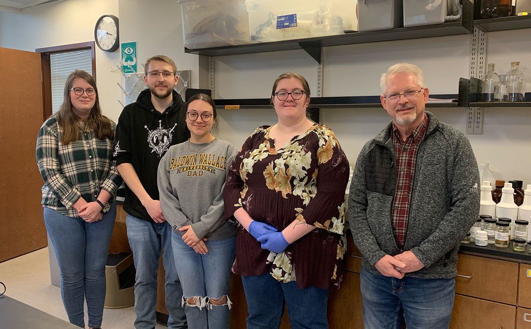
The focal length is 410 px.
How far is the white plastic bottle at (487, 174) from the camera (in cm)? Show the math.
Opposite edges: (480, 163), (492, 189)
Physical span: about 15.5 cm
Span in pixels = sqrt((492 - 480)^2 + (189 - 163)^2) = 29 px
Distance = focal length * physical span / span in pixels = 410 * 15.5 / 29 = 219.1 cm
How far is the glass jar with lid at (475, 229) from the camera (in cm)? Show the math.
Opposite edges: (481, 219), (469, 238)
Physical span: about 10.1 cm
Span in pixels = sqrt((481 - 469)^2 + (238 - 219)^2) = 22 px
Distance = focal length * physical span / span in pixels = 410 * 10.1 / 22 = 188.2 cm
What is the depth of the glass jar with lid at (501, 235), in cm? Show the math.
Opposite edges: (502, 220), (502, 247)
Physical span: about 11.4 cm
Span in pixels = 247 - 220 = 27 px
Distance = focal length * physical span / span in pixels = 410 * 11.4 / 27 = 173.1 cm
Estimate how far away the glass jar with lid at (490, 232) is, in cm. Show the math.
Opposite edges: (491, 217), (488, 243)
Physical span: about 11.3 cm
Span in pixels = sqrt((491 - 488)^2 + (243 - 217)^2) = 26 px
Distance = focal length * physical span / span in pixels = 410 * 11.3 / 26 = 178.2 cm
